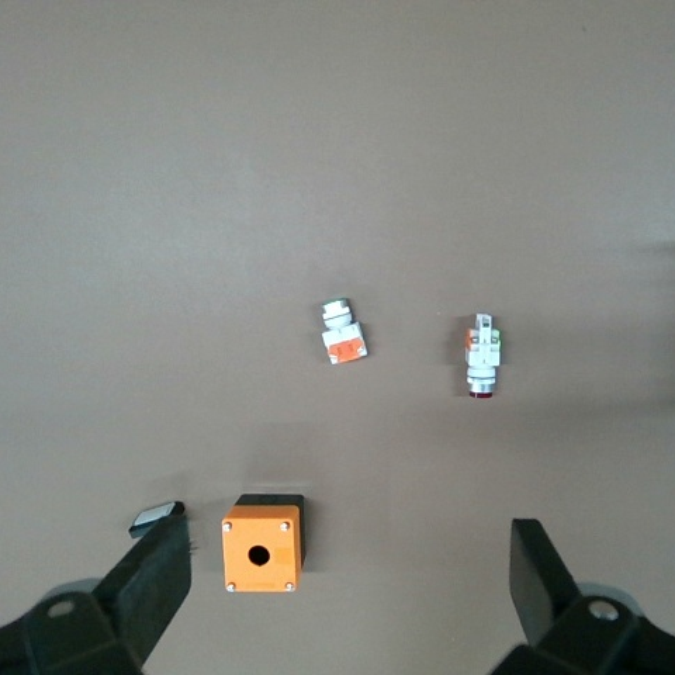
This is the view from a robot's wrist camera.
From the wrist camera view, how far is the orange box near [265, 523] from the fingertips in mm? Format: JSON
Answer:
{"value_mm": 403}
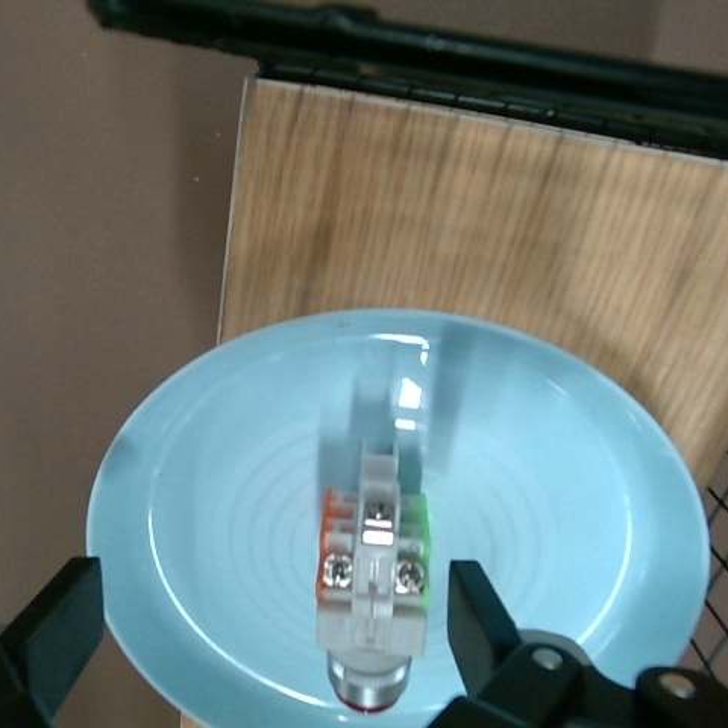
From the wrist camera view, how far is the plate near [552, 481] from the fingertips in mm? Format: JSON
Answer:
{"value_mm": 88}
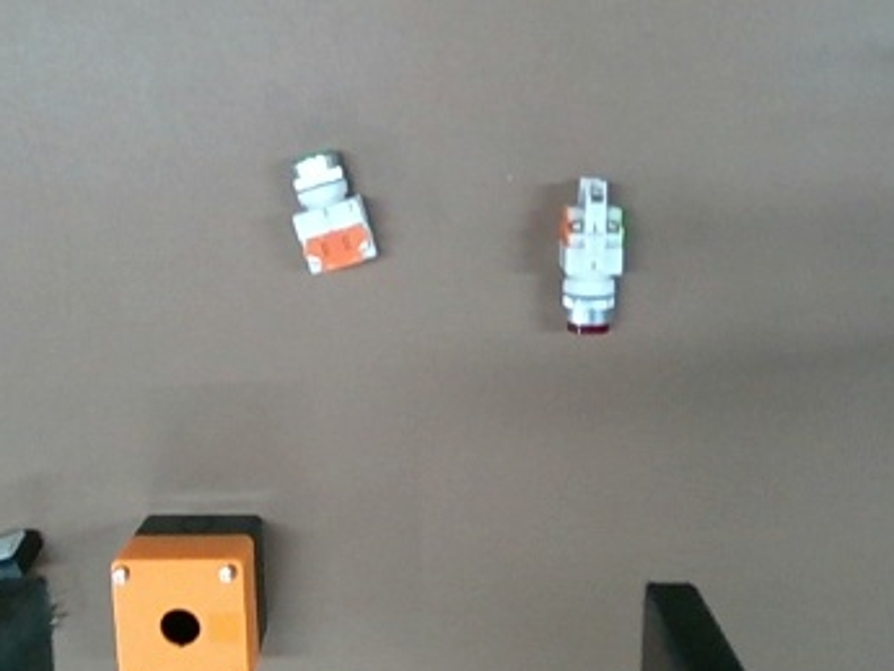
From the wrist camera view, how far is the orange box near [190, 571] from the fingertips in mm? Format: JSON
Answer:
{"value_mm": 399}
